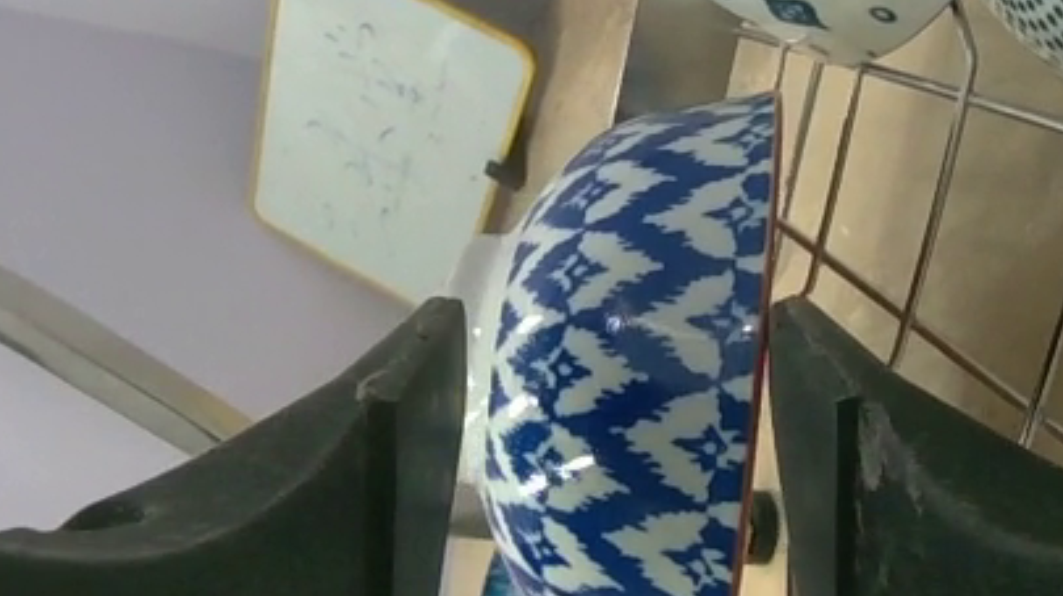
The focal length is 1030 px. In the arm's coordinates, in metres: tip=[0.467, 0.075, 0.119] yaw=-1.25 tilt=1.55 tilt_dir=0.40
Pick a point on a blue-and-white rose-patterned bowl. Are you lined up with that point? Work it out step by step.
Blue-and-white rose-patterned bowl: pixel (625, 379)
Spot straight below the gripper: (615, 319)
Offset right in the image ~ 0.008 m
Offset up in the image ~ -0.013 m
Image right, in the arm's axes = (cos(yaw), sin(yaw)) = (cos(-1.25), sin(-1.25)) = (0.315, -0.949)
Image up, in the arm's axes = (-sin(yaw), cos(yaw)) = (0.949, 0.315)
Move = offset right * image right + offset up * image up = 0.008 * (0.315, -0.949) + (-0.013) * (0.949, 0.315) = (-0.010, -0.012) m
New position = tip + move = (0.467, 0.075) + (-0.010, -0.012) = (0.457, 0.063) m
Distance to move = sqrt((-0.010)**2 + (-0.012)**2) = 0.016 m
Lined up (within 0.02 m)? 0.016 < 0.02, so yes
